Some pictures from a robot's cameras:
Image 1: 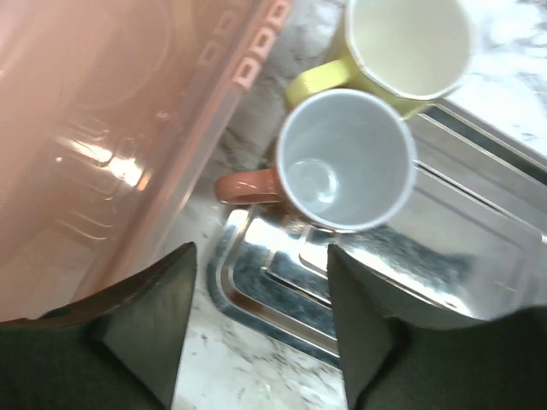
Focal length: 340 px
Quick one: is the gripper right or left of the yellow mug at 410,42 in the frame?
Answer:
left
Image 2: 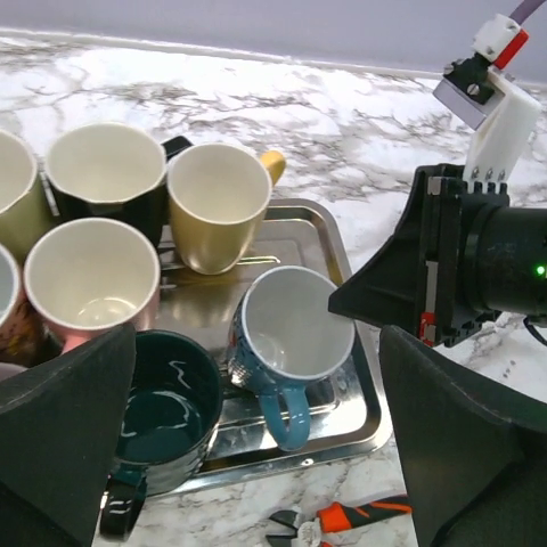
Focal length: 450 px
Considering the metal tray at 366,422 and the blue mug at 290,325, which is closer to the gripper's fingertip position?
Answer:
blue mug
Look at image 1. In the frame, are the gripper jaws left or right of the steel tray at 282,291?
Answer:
left
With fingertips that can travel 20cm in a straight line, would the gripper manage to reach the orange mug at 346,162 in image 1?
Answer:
yes
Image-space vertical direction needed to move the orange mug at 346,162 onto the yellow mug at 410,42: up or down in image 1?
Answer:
up
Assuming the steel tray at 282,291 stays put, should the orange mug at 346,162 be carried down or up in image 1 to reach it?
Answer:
down
